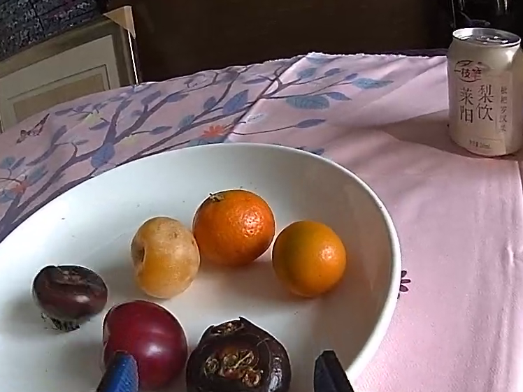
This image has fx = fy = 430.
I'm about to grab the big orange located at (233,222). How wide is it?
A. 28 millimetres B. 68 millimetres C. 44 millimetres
C. 44 millimetres
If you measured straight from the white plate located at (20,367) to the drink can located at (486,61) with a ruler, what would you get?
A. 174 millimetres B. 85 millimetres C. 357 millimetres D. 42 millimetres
C. 357 millimetres
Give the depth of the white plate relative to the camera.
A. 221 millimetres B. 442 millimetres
A. 221 millimetres
